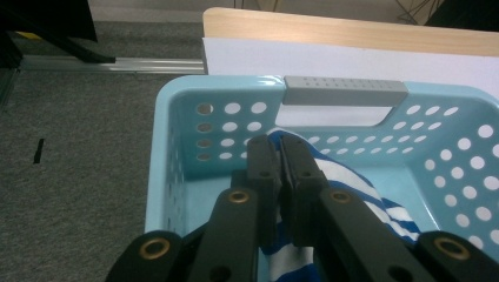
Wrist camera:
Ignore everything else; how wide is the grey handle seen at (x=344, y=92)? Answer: 1.5 cm
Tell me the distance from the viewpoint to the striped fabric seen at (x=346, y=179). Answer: 11.1 cm
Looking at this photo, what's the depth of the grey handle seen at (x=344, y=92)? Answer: 14.8 cm
